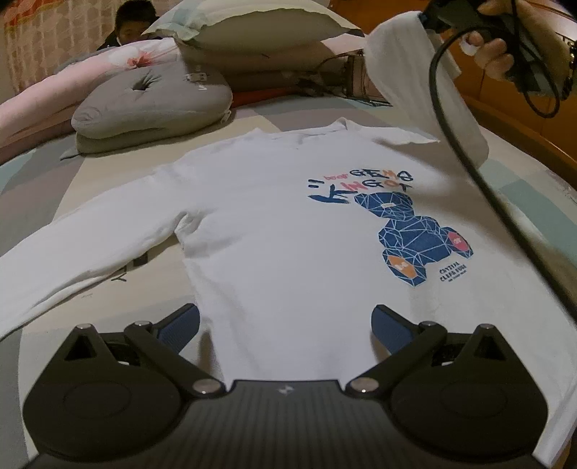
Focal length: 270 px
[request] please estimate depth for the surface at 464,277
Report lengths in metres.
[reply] About 0.192 m
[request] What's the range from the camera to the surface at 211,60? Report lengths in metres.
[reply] About 0.519 m
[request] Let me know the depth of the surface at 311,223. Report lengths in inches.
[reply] About 9.4 in
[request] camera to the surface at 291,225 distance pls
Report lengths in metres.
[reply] About 0.236 m
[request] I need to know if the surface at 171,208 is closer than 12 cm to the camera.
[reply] Nope
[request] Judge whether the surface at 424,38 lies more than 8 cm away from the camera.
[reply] Yep
